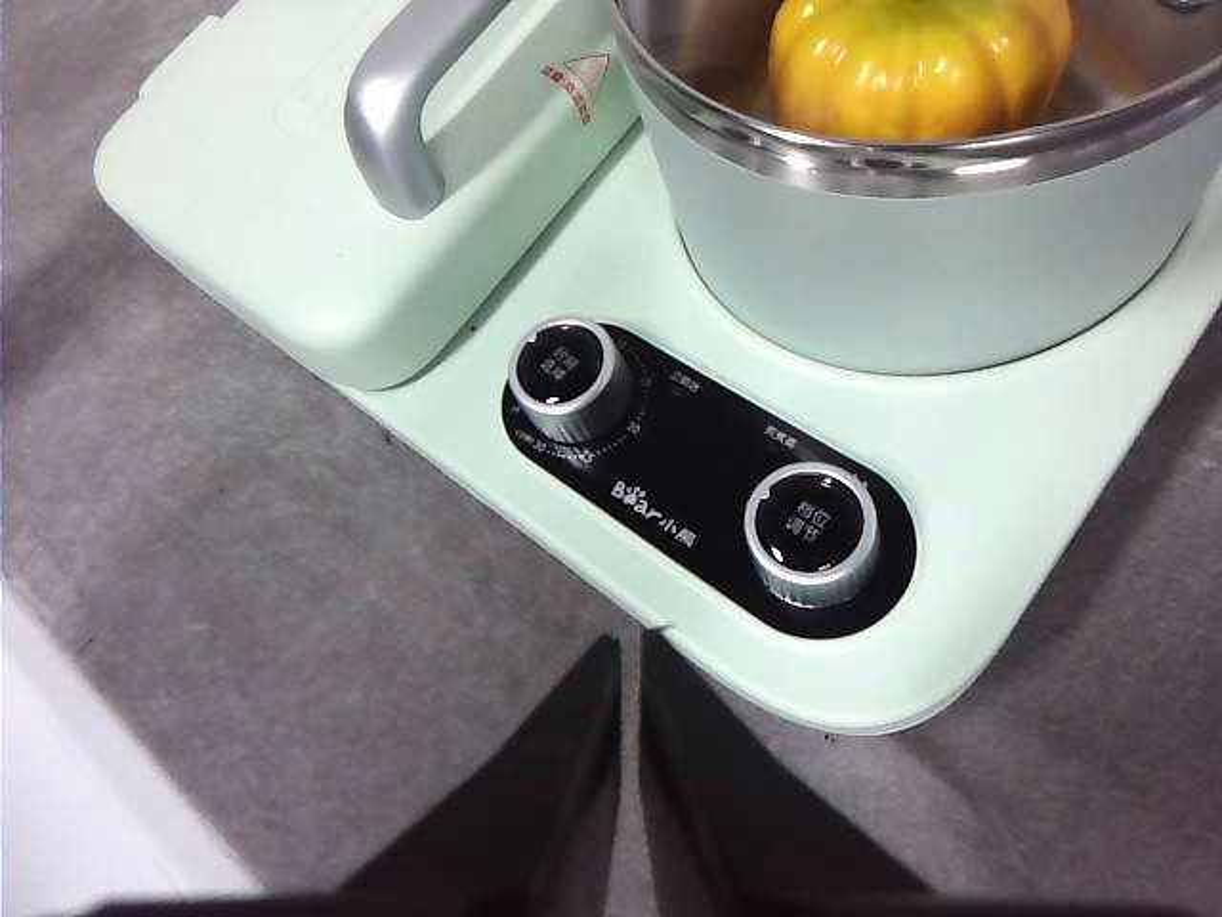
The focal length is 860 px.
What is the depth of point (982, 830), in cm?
24.3
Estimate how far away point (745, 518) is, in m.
0.218
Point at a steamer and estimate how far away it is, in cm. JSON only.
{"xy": [955, 266], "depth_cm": 19.7}
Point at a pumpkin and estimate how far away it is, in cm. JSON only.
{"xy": [919, 58], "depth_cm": 22.5}
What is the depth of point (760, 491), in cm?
21.9
